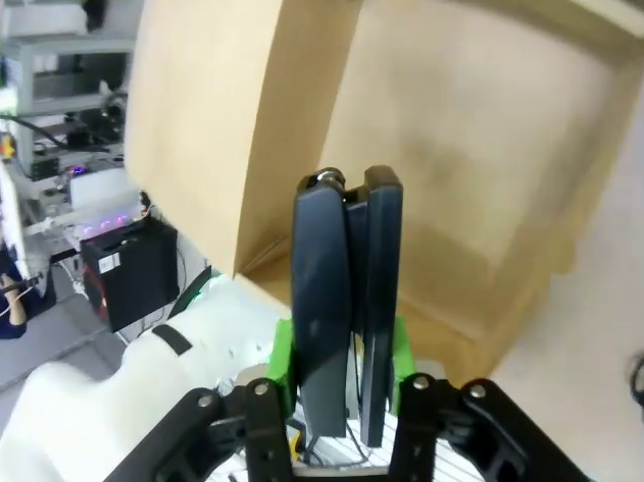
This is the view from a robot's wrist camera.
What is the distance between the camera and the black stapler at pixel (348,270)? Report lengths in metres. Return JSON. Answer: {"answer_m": 0.112}
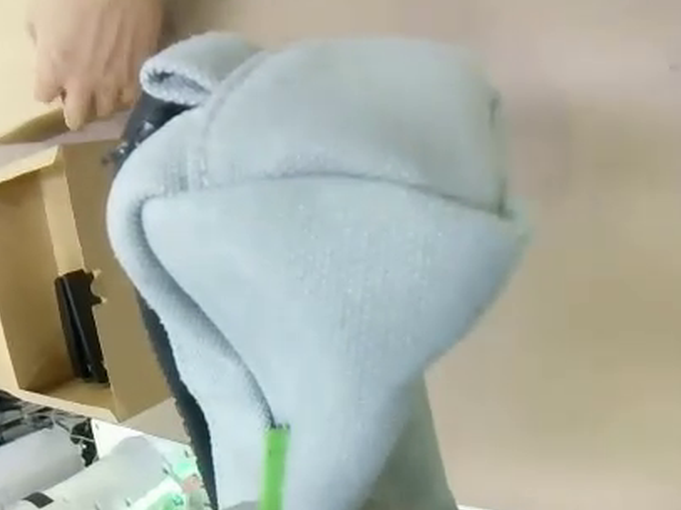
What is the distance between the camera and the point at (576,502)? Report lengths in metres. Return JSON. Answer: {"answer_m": 0.363}
